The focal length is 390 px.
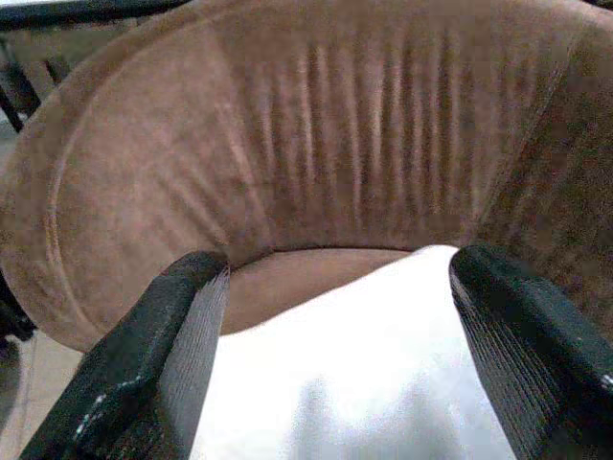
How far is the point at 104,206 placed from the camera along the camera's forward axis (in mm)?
432

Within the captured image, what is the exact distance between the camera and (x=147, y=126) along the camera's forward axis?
1.518ft

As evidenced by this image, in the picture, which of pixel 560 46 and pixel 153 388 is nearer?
pixel 153 388

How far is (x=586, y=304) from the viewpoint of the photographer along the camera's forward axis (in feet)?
1.58

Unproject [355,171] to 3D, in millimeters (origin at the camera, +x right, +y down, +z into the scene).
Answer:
(70, -83, 560)

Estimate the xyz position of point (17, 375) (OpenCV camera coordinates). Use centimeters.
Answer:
(-66.4, 33.5, 90.4)

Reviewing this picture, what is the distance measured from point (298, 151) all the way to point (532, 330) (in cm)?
49.9

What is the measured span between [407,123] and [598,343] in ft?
1.66

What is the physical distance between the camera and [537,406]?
0.07 meters

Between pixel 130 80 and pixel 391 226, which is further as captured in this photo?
pixel 391 226

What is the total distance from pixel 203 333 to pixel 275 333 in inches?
11.26

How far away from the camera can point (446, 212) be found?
0.57 m

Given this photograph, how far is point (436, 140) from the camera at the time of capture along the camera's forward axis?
532mm

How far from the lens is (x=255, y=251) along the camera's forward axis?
2.006 ft

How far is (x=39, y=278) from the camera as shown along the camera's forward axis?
16.11 inches

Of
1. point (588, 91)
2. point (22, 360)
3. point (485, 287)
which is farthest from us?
point (22, 360)

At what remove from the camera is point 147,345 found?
61 millimetres

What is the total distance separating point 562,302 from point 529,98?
1.666 ft

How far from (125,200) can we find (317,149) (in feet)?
0.84

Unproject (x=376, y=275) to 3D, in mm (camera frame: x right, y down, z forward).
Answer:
(75, 50, 421)

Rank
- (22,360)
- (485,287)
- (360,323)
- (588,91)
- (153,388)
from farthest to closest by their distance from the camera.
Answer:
(22,360), (588,91), (360,323), (485,287), (153,388)

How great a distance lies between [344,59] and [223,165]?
0.21 m

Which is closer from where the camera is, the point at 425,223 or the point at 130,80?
the point at 130,80
